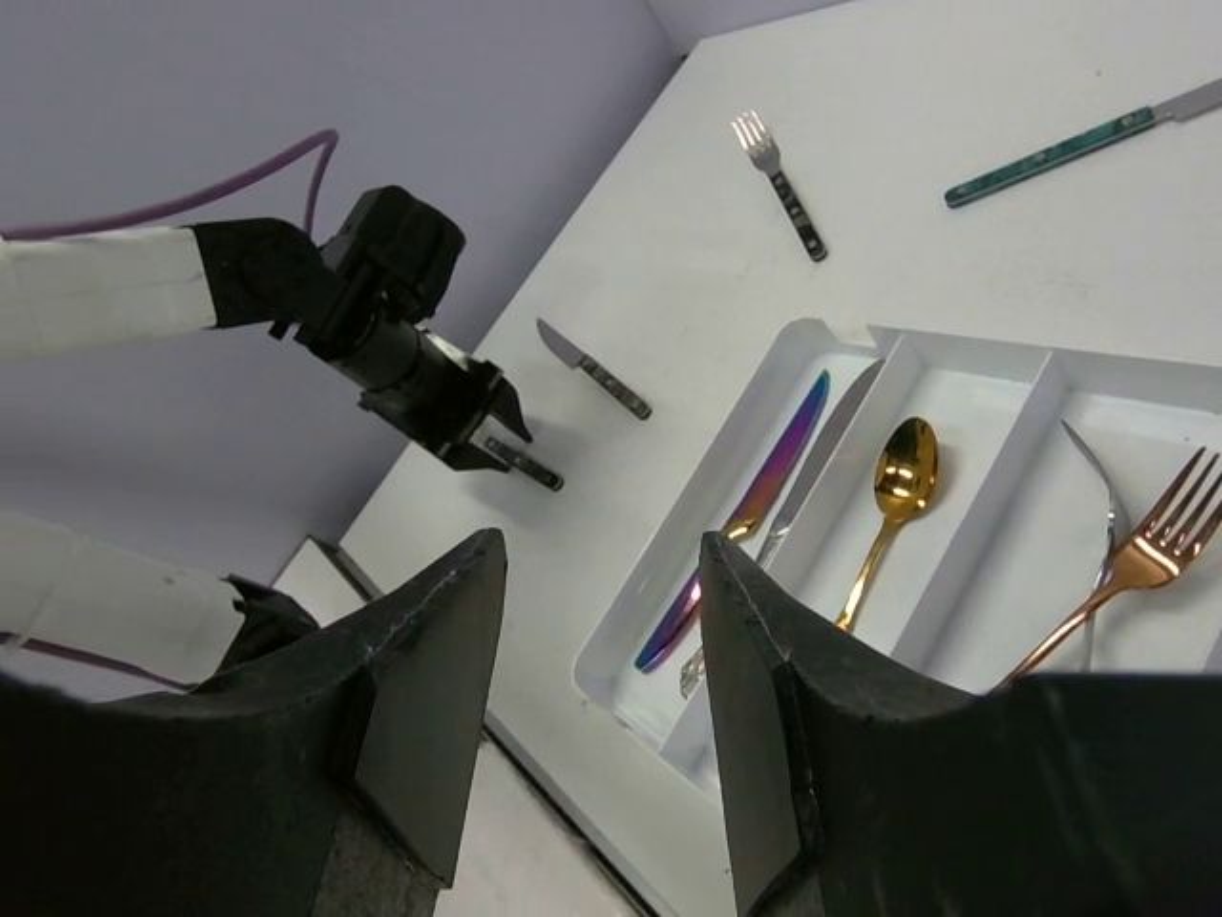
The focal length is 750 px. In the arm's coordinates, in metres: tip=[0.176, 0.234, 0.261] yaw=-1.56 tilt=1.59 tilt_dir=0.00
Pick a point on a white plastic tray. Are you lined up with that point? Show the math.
White plastic tray: at (986, 572)
Spot straight below the gripper: (993, 826)
Error right in the picture ≈ 0.030 m
Error up in the picture ≈ 0.106 m
Picture right, in the arm's axes = (cos(yaw), sin(yaw)) = (cos(-1.56), sin(-1.56)) = (0.011, -1.000)
Picture up, in the arm's axes = (-sin(yaw), cos(yaw)) = (1.000, 0.011)
Move = error right × picture right + error up × picture up = 0.030 × (0.011, -1.000) + 0.106 × (1.000, 0.011) = (0.106, -0.029) m
New position = tip + move = (0.176, 0.234) + (0.106, -0.029) = (0.282, 0.205) m
Distance to move = √(0.106² + (-0.029)²) = 0.110 m
Lined up (within 0.02 m)? 0.110 ≥ 0.02, so no
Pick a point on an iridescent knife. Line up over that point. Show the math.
Iridescent knife: at (766, 488)
Spot straight below the gripper: (993, 826)
Error right in the picture ≈ -0.071 m
Error up in the picture ≈ 0.199 m
Picture right, in the arm's axes = (cos(yaw), sin(yaw)) = (cos(-1.56), sin(-1.56)) = (0.011, -1.000)
Picture up, in the arm's axes = (-sin(yaw), cos(yaw)) = (1.000, 0.011)
Move = error right × picture right + error up × picture up = -0.071 × (0.011, -1.000) + 0.199 × (1.000, 0.011) = (0.198, 0.073) m
New position = tip + move = (0.176, 0.234) + (0.198, 0.073) = (0.374, 0.307) m
Distance to move = √(0.198² + 0.073²) = 0.211 m
Lined up before the move (within 0.02 m)? 0.211 ≥ 0.02, so no
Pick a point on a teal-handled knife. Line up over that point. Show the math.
Teal-handled knife: at (982, 186)
Spot straight below the gripper: (993, 826)
Error right in the picture ≈ 0.108 m
Error up in the picture ≈ 0.356 m
Picture right, in the arm's axes = (cos(yaw), sin(yaw)) = (cos(-1.56), sin(-1.56)) = (0.011, -1.000)
Picture up, in the arm's axes = (-sin(yaw), cos(yaw)) = (1.000, 0.011)
Move = error right × picture right + error up × picture up = 0.108 × (0.011, -1.000) + 0.356 × (1.000, 0.011) = (0.357, -0.104) m
New position = tip + move = (0.176, 0.234) + (0.357, -0.104) = (0.533, 0.130) m
Distance to move = √(0.357² + (-0.104)²) = 0.372 m
Lined up before the move (within 0.02 m)? 0.372 ≥ 0.02, so no
